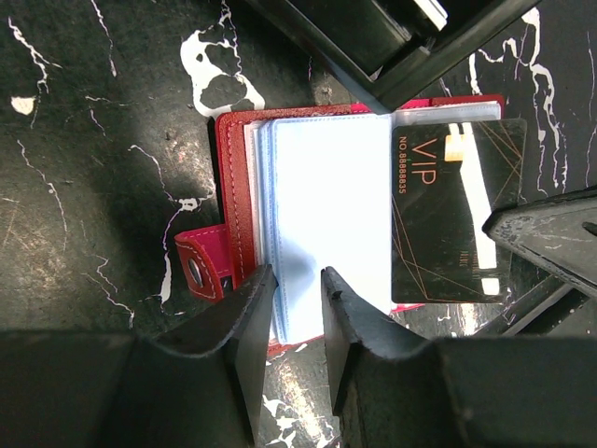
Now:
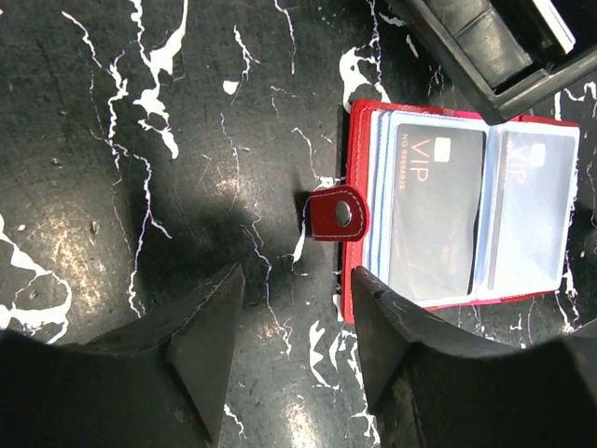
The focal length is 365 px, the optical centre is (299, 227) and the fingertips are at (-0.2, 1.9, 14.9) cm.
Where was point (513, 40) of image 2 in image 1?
[382, 13]
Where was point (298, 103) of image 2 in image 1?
[131, 112]
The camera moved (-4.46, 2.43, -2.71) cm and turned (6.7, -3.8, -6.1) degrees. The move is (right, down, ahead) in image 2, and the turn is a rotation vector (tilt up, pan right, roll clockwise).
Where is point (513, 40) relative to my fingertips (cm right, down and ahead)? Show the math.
Match in image 1: (382, 13)
Lens distortion: small
Without the rotation = (382, 13) rotated by (-6.7, 3.8, 6.1) degrees = (422, 74)
Disparity in x = 422 - 513 = -91 px
Pixels from centre = 422 - 299 = 123 px
Depth = (focal length · move right - pixels from centre · move ahead) / disparity = (365 · (-4.46) - 123 · (-2.71)) / (-91) = (-1627.9 - (-333.33)) / (-91) = -1294.57 / (-91) = 14.2 cm
Right of the camera = (x - centre x) · depth / focal length = (513 - 299) · 14.2 / 365 = 8.3 cm
Down from the camera = (y - centre y) · depth / focal length = (40 - 227) · 14.2 / 365 = -7.3 cm
Offset = (right, down, depth) - fingertips = (8.3, -7.3, 14.2) - (-0.2, 1.9, 14.9) = (8.5, -9.2, -0.7) cm
Between the fingers? no
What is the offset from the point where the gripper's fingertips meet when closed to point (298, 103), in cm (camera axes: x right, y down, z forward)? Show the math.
Match in image 1: (131, 112)
Lens distortion: small
Without the rotation = (131, 112) rotated by (-6.7, 3.8, 6.1) degrees = (174, 145)
Disparity in x = 174 - 298 = -124 px
Pixels from centre = 174 - 299 = -125 px
Depth = (focal length · move right - pixels from centre · move ahead) / disparity = (365 · (-4.46) - (-125) · (-2.71)) / (-124) = (-1627.9 - 338.75) / (-124) = -1966.65 / (-124) = 15.9 cm
Right of the camera = (x - centre x) · depth / focal length = (298 - 299) · 15.9 / 365 = 0.0 cm
Down from the camera = (y - centre y) · depth / focal length = (103 - 227) · 15.9 / 365 = -5.4 cm
Offset = (right, down, depth) - fingertips = (0.0, -5.4, 15.9) - (-0.2, 1.9, 14.9) = (0.2, -7.3, 1.0) cm
Between the fingers? no
